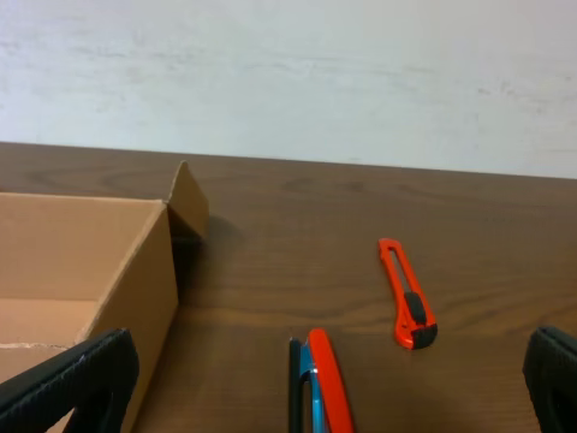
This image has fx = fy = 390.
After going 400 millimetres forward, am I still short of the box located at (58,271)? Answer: Nope.
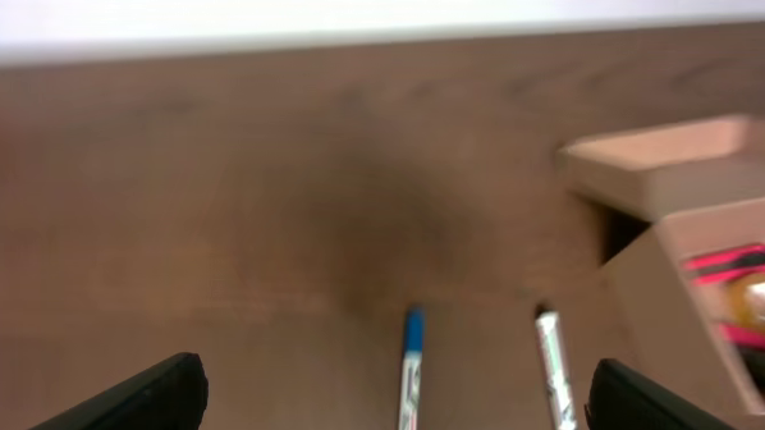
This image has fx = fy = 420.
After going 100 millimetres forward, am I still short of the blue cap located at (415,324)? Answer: Yep.
